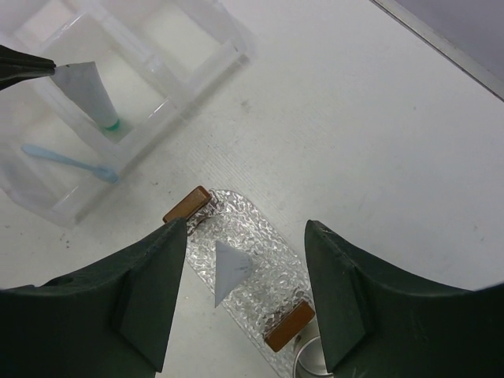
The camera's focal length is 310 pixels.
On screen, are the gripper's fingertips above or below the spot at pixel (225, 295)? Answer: above
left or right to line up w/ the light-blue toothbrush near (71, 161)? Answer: left
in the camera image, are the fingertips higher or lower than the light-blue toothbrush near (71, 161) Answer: lower
